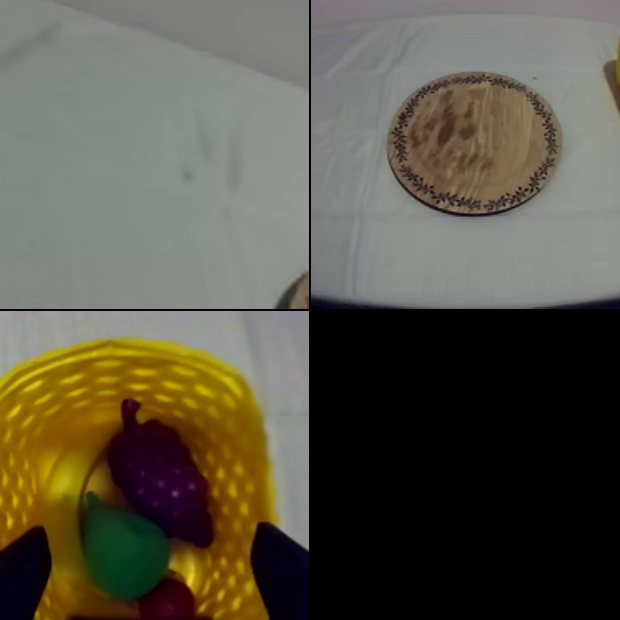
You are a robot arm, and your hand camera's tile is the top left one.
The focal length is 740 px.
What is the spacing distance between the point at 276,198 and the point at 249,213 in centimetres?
3.7

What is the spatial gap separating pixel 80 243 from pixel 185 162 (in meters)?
0.134

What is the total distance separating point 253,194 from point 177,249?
4.14 inches

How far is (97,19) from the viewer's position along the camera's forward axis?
2.152 feet

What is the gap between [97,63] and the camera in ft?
1.932

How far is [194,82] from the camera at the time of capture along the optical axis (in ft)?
2.058

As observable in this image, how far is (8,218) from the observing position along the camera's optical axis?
0.406 meters

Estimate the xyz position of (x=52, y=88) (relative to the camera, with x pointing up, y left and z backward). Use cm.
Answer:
(4.9, 7.5, -53.5)

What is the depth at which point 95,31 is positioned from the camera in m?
0.636

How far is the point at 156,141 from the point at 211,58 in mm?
180

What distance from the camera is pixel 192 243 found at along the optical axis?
45.1 centimetres

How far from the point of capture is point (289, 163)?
1.897 ft

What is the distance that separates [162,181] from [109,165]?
3.8 cm

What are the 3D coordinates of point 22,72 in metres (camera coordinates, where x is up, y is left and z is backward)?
(0.061, 0.098, -0.536)

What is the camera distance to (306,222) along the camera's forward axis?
20.47 inches

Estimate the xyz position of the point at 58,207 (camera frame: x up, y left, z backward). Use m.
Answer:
(-0.031, 0.057, -0.431)

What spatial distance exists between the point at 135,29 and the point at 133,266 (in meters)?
0.310

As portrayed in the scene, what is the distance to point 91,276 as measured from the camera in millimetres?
397
